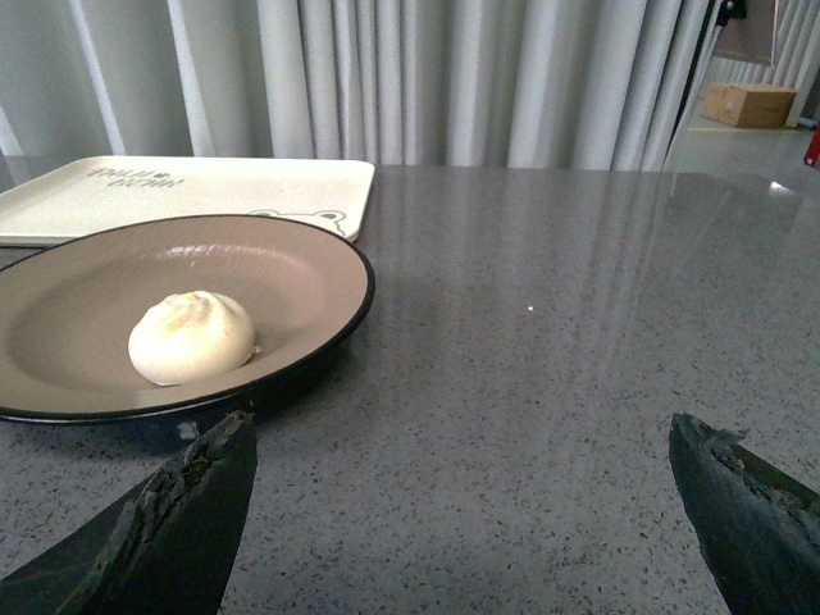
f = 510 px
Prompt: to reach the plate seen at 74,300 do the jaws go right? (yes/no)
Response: no

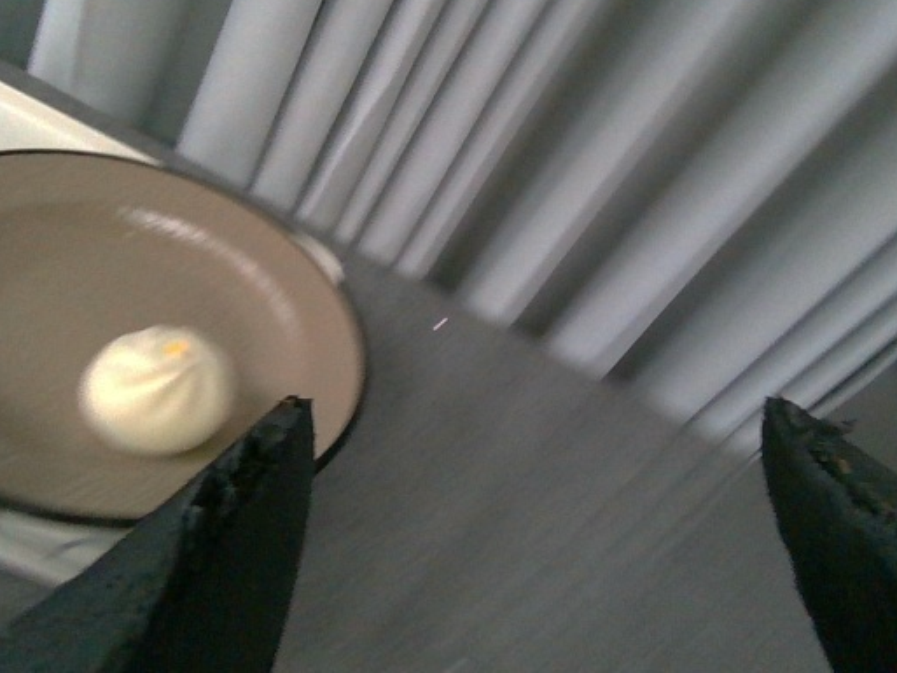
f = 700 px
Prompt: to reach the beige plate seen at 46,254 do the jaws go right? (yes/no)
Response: no

